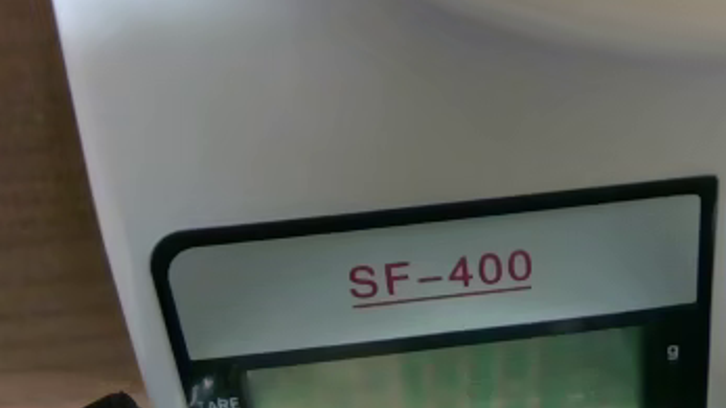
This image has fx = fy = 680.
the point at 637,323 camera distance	8.2 cm
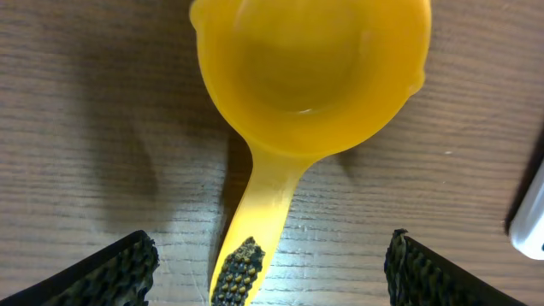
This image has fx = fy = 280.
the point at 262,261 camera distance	11.1 cm
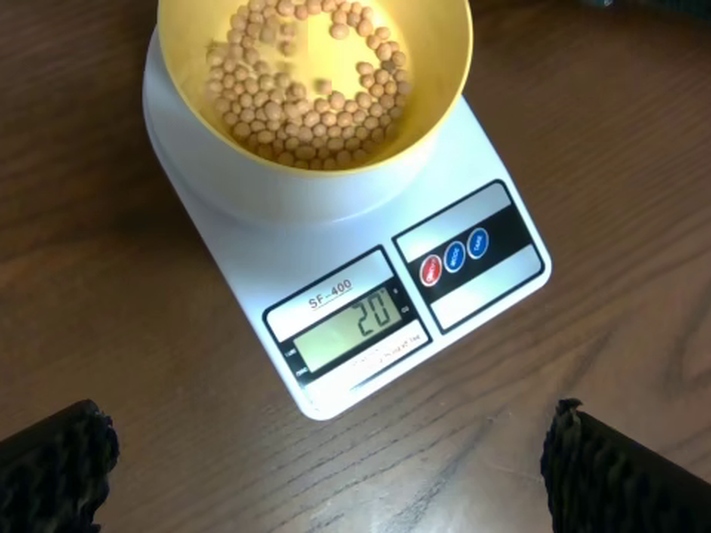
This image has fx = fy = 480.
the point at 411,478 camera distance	24.8 cm
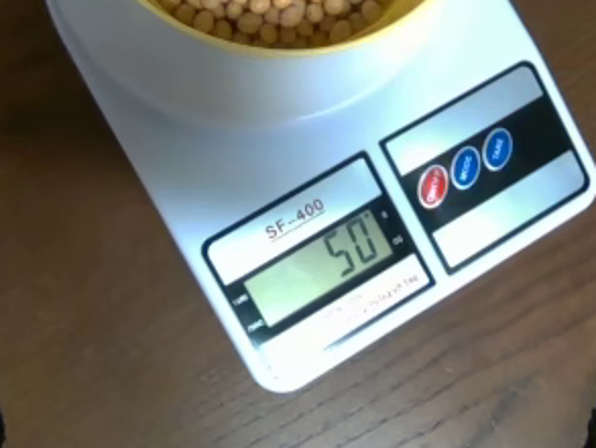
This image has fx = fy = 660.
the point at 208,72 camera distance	20.0 cm
